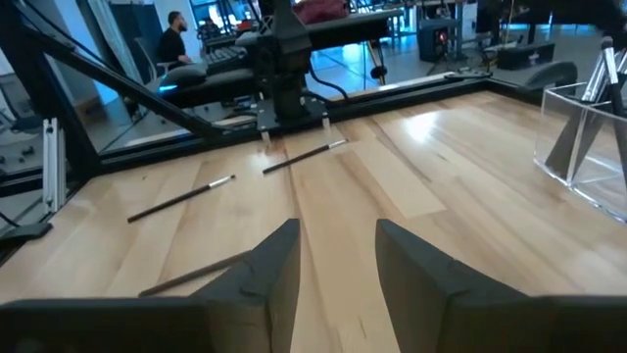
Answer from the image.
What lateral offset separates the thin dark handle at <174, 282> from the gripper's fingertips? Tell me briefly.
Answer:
From here, 12.8cm left.
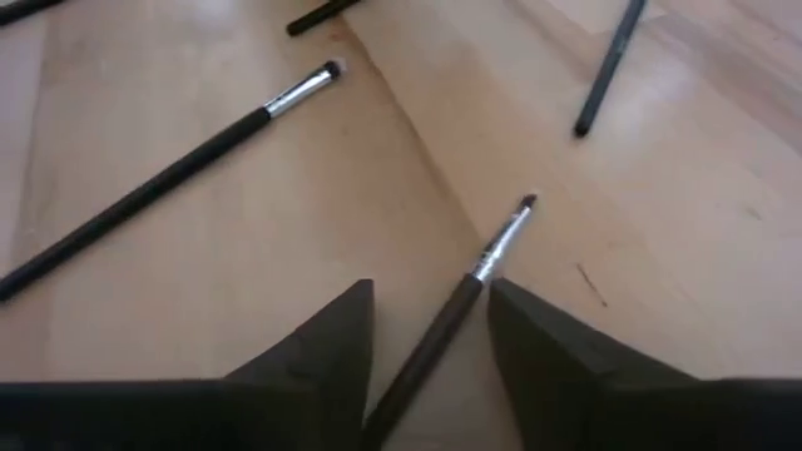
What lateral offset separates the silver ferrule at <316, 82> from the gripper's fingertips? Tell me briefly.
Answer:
From here, 4.3cm left.
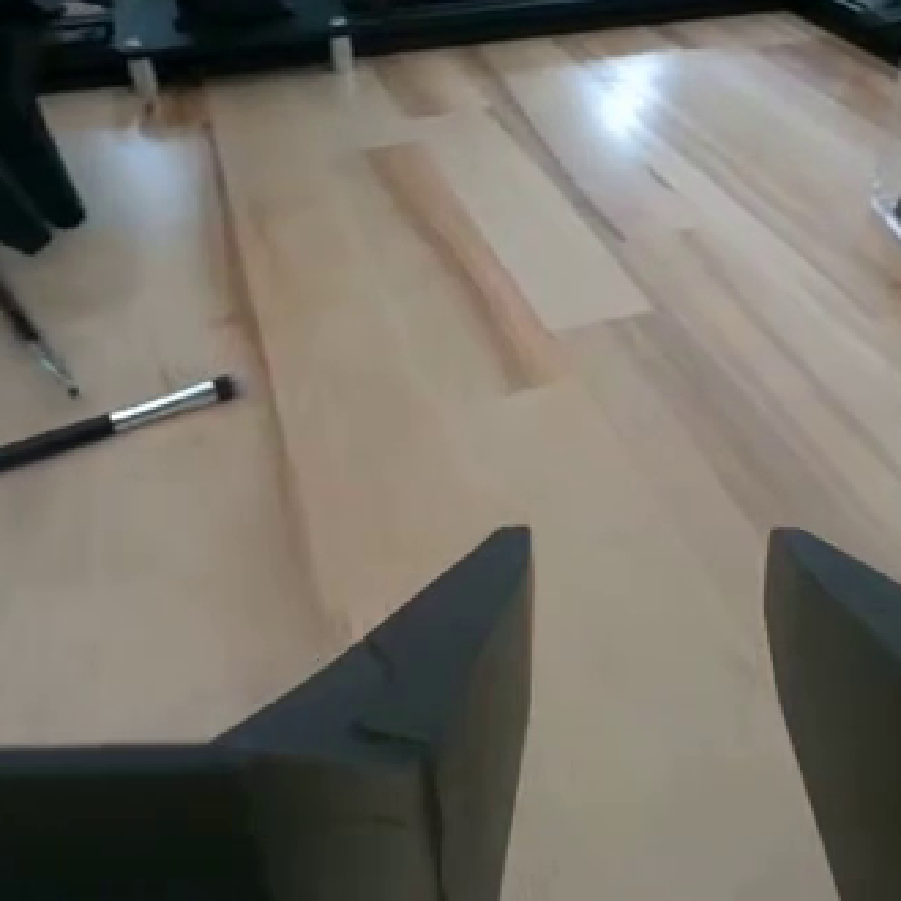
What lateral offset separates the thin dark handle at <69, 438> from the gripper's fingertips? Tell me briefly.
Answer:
From here, 15.9cm left.
